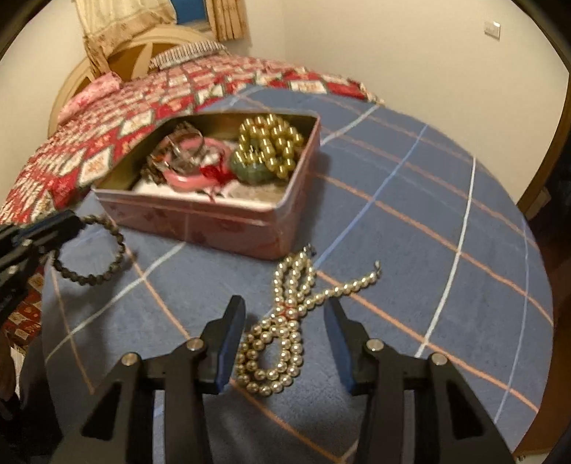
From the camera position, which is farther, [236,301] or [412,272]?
[412,272]

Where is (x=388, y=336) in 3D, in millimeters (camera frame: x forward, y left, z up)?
(118, -64, -63)

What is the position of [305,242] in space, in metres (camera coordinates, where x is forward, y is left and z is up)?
(0.166, -0.015, -0.007)

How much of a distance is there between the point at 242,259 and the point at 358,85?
0.597 metres

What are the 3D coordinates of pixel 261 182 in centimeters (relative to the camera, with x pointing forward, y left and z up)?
(20.7, 2.2, 4.6)

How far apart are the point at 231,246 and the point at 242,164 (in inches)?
3.36

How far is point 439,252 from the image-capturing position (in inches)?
6.02

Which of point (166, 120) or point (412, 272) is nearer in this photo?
point (412, 272)

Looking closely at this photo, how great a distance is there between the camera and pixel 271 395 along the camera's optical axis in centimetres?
9.9

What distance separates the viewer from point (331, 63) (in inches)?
55.61

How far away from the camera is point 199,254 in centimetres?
16.2

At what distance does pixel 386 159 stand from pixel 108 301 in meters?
0.310

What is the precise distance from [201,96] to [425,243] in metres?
0.491

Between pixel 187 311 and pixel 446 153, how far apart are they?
0.352 meters

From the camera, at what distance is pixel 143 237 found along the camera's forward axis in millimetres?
175

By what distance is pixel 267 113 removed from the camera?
0.219 metres

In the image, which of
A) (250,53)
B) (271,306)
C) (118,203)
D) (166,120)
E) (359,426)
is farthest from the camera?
(250,53)

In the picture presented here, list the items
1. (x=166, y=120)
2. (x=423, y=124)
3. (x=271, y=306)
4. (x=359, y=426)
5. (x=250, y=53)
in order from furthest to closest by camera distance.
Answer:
(x=250, y=53) → (x=423, y=124) → (x=166, y=120) → (x=271, y=306) → (x=359, y=426)

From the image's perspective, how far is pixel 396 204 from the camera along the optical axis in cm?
18.7

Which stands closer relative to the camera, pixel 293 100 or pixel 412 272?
pixel 412 272

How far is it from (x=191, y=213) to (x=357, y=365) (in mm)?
129

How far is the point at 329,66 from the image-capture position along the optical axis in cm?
144.9

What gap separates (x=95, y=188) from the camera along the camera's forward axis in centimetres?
16.0
